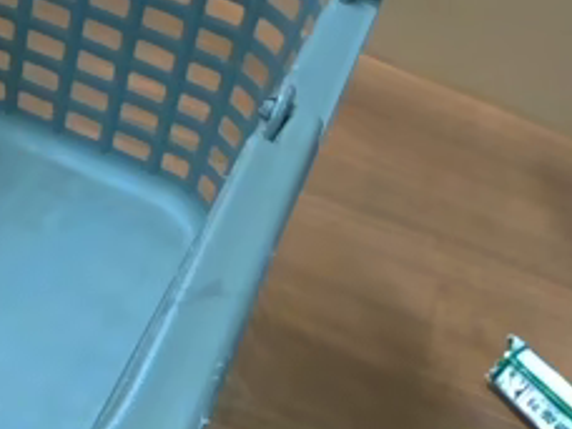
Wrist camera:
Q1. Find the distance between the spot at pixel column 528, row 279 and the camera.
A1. about 25.1 inches

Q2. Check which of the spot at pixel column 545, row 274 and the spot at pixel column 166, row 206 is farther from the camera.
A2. the spot at pixel column 545, row 274

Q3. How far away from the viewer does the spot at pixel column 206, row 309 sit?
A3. about 6.2 inches

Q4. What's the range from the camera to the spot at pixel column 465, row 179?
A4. about 27.9 inches

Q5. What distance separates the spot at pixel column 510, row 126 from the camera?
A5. about 31.4 inches

